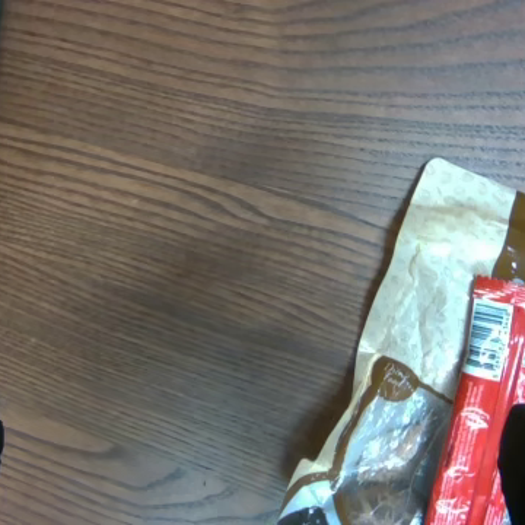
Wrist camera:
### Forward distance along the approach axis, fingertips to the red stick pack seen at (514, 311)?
about 3.9 in

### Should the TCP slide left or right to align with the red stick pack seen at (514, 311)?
right

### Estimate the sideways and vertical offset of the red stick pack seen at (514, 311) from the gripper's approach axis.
right 4.6 in and down 1.3 in

